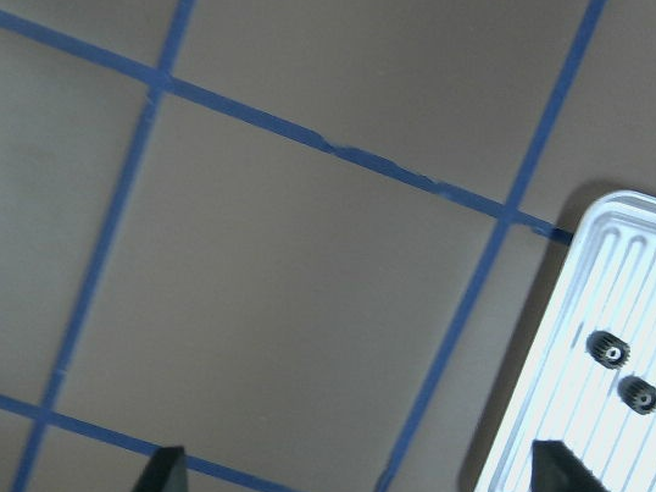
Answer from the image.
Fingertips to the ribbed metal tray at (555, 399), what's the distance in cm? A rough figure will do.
29
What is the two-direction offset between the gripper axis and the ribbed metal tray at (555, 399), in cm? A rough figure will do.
16 right, 7 down
